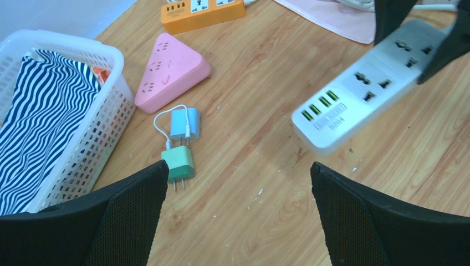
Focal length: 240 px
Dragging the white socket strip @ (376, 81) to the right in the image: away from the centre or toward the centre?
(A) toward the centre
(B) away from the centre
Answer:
(B) away from the centre
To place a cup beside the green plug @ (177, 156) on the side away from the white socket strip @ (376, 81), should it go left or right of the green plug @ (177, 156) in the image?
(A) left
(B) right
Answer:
(A) left
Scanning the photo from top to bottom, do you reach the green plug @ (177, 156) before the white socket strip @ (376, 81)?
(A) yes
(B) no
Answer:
(B) no
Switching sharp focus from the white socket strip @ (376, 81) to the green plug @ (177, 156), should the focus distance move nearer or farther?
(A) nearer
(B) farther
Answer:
(B) farther
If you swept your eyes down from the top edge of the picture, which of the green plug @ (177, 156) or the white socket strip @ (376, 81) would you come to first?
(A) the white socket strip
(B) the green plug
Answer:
(A) the white socket strip
